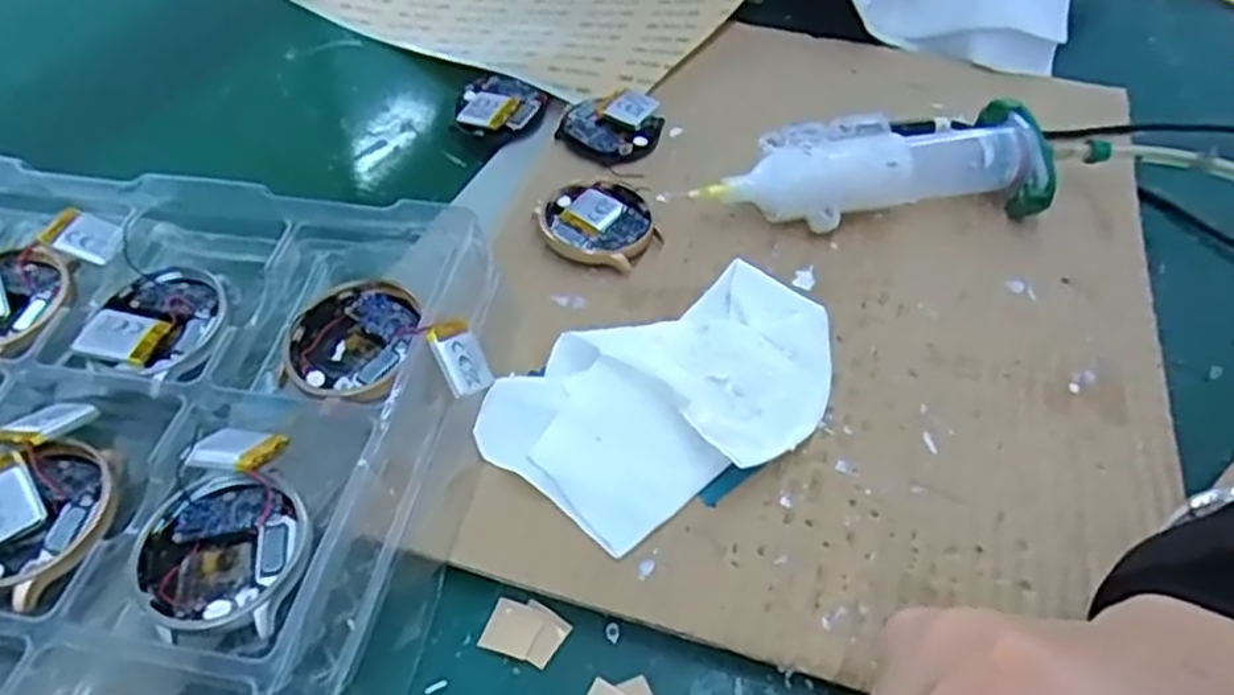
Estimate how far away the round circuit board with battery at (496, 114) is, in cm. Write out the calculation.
Opposite edges: (463, 87), (542, 118)
True size ≈ 3.9 cm
Size in pixels = sqrt((542 - 463)^2 + (118 - 87)^2) = 85 px
Focal length ≈ 860 px
Depth = focal length * true size / size in pixels = 860 * 3.9 / 85 = 39.5 cm
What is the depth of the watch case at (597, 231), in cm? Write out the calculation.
Opposite edges: (538, 229), (658, 230)
True size ≈ 4.7 cm
Size in pixels = sqrt((658 - 538)^2 + (230 - 229)^2) = 120 px
Depth = focal length * true size / size in pixels = 860 * 4.7 / 120 = 33.7 cm
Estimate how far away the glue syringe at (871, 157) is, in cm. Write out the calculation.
Opposite edges: (688, 194), (1053, 164)
True size ≈ 14.8 cm
Size in pixels = sqrt((1053 - 688)^2 + (194 - 164)^2) = 366 px
Depth = focal length * true size / size in pixels = 860 * 14.8 / 366 = 34.8 cm
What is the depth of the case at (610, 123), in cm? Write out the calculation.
Opposite edges: (555, 135), (658, 109)
True size ≈ 4.7 cm
Size in pixels = sqrt((658 - 555)^2 + (135 - 109)^2) = 106 px
Depth = focal length * true size / size in pixels = 860 * 4.7 / 106 = 38.1 cm
